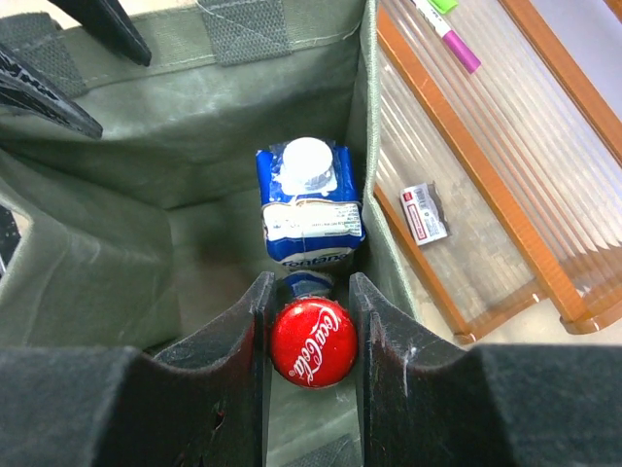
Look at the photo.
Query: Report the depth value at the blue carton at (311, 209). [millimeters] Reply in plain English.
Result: Around 221 mm.
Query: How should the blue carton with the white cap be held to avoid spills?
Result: Upright, without squeezing it
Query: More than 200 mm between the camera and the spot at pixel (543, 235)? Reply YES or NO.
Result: YES
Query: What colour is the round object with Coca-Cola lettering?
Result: Red
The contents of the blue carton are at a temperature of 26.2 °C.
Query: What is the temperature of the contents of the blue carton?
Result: 26.2 °C
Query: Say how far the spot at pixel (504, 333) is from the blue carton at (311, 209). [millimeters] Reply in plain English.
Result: Best guess: 348 mm.
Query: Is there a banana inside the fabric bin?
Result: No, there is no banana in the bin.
